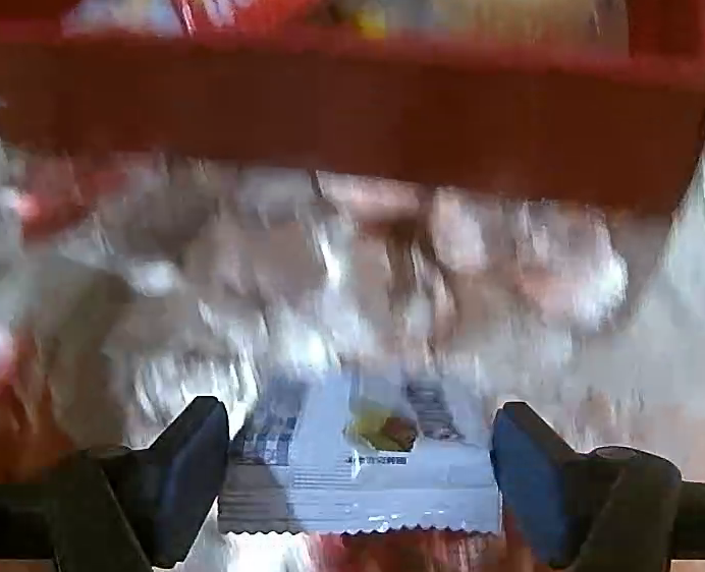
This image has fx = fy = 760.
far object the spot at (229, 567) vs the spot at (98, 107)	the spot at (98, 107)
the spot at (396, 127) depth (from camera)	9 in
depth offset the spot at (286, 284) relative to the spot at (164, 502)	6 in
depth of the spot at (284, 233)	11 in
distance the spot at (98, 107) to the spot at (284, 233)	3 in
